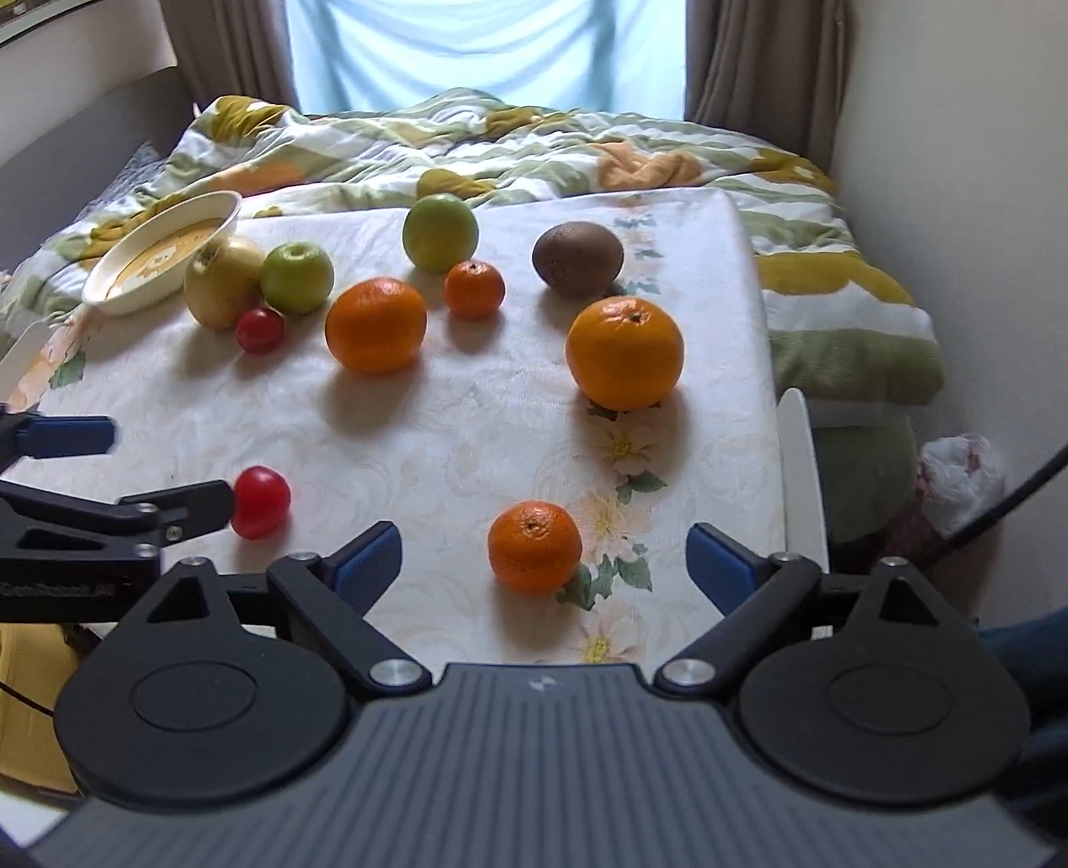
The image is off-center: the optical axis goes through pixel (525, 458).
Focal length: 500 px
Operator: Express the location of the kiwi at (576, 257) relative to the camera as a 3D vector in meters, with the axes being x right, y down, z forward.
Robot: (0.021, -0.088, 0.279)
